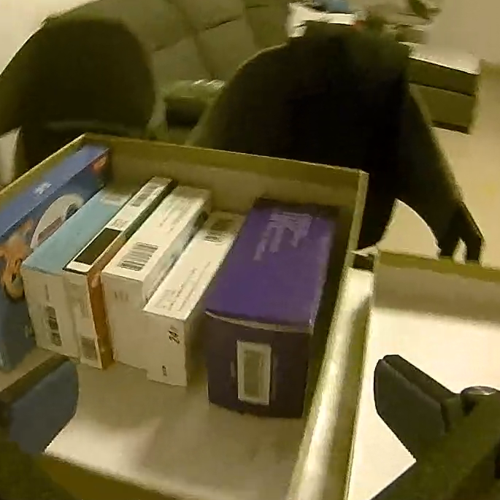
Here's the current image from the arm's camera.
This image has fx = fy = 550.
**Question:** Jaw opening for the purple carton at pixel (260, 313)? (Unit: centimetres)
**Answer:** It's about 6.6 centimeters across.

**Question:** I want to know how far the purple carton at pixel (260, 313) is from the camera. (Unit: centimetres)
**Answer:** Its depth is about 30.8 centimeters.

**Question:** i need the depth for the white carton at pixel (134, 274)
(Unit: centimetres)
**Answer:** I'd say 34.3 centimeters.

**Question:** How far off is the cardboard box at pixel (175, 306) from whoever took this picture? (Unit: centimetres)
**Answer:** About 34.2 centimeters.

